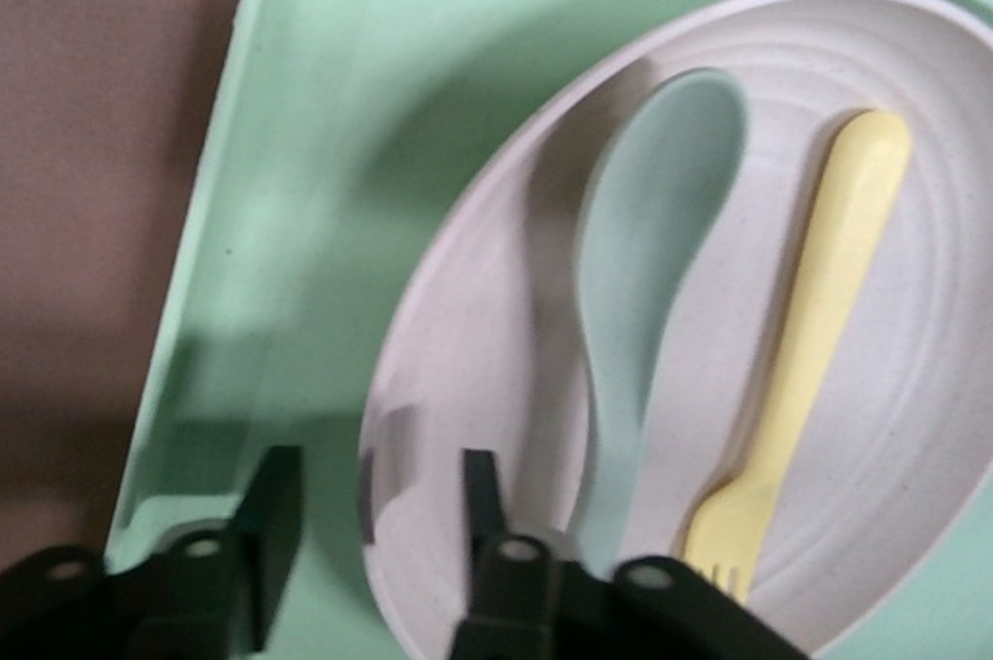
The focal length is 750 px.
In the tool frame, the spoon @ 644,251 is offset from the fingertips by 2.1 in to the right, 2.4 in up and 0.3 in back.
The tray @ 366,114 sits 3.5 in from the gripper's fingertips.
